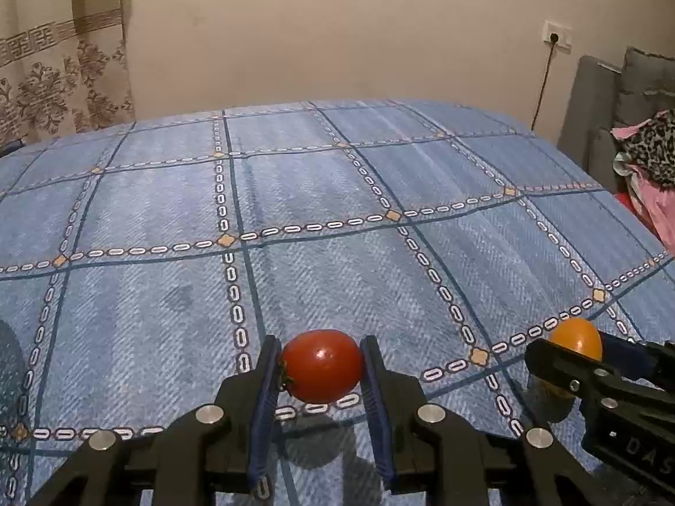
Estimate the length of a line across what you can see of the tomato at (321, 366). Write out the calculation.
True size ≈ 2.5 cm
Edges: (321, 329), (321, 405)
Size in the image = 405 - 329 = 76 px
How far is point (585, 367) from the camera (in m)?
0.117
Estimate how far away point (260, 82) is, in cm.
97.8
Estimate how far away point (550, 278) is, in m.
0.224
